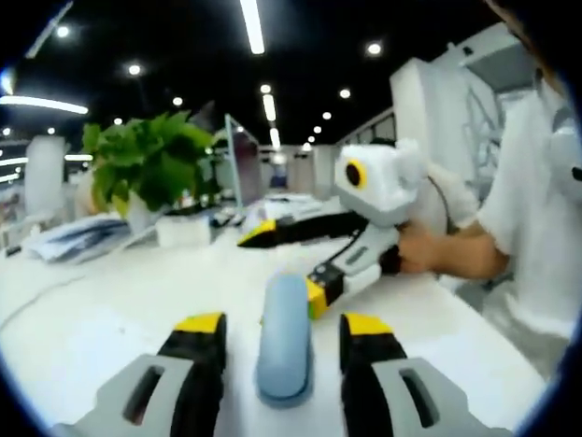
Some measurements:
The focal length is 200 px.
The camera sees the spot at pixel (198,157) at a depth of 0.38 meters.
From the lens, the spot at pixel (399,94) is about 2.18 meters away.
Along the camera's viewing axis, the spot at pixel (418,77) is 1.65 meters out.
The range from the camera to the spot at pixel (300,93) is 3.58 meters.
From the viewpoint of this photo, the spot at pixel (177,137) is 0.32 meters away.
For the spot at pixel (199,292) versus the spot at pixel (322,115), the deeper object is the spot at pixel (322,115).
